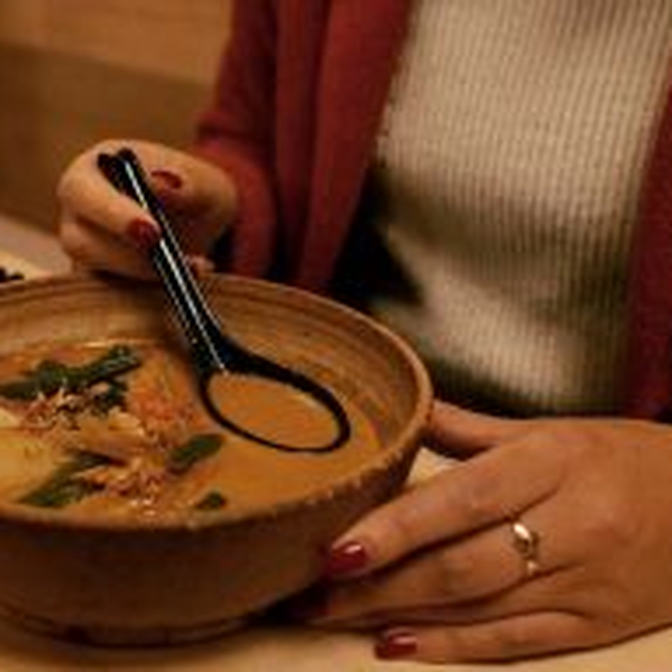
camera to the stoneware bowl rim at column 64, row 519 distance pls
Report lengths in centimeters. Round it. Answer in JSON.
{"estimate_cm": 48}
whats closer to the camera point column 530, row 232 or the ceramic bowl at column 127, row 551
Answer in JSON.
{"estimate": "ceramic bowl at column 127, row 551"}
Check whether the distance from the camera to the black spoon at column 211, row 330 is below 30 centimetres. Answer in JSON.
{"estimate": false}
If I'm looking through this camera, how far away is point column 530, row 348 (centimeters)? Round it. Answer in JSON.
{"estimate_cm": 82}
